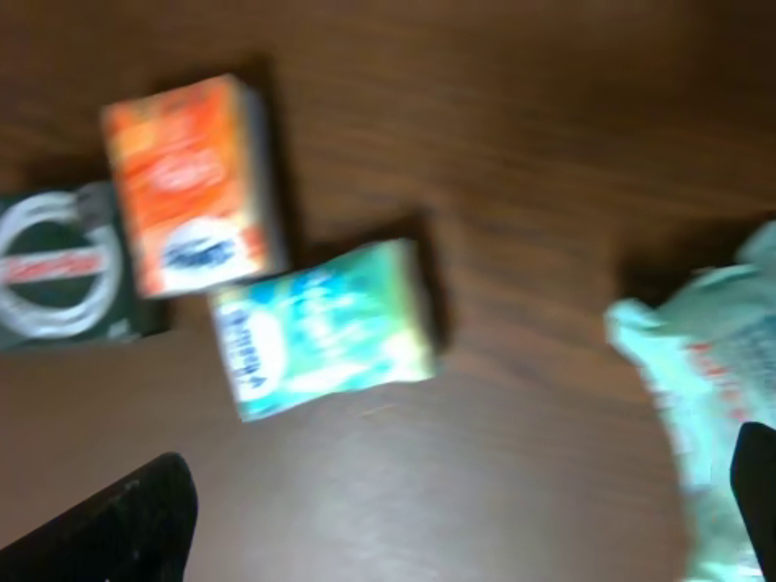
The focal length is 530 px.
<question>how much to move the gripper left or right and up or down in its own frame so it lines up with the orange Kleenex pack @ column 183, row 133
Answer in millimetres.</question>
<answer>It's 96 millimetres to the left and 44 millimetres up.</answer>
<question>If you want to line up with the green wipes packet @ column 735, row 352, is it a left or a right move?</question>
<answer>I'm going with right.</answer>
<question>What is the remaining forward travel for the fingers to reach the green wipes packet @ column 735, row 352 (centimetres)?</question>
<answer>Looks like 7.2 centimetres.</answer>
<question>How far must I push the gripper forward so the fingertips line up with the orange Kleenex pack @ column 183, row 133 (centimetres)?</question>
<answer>Roughly 12.5 centimetres ahead of the tips.</answer>
